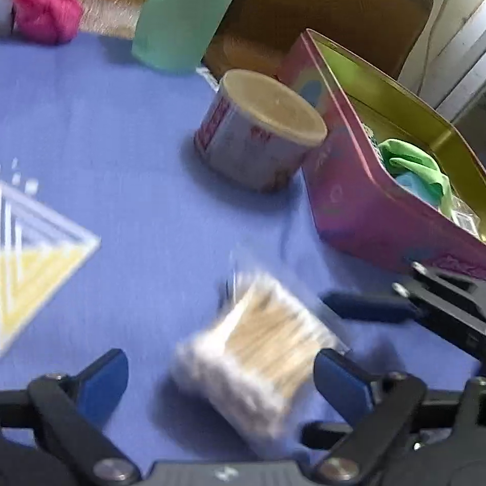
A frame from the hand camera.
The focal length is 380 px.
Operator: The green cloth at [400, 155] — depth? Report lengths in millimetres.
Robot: 358 millimetres
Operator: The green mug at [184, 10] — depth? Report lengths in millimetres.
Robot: 296 millimetres
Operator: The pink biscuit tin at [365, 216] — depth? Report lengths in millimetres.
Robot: 247 millimetres
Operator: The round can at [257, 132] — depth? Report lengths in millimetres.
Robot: 234 millimetres
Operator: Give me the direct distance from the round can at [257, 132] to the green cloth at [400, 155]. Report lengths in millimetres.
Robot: 207 millimetres
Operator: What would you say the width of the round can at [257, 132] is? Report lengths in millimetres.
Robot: 74 millimetres
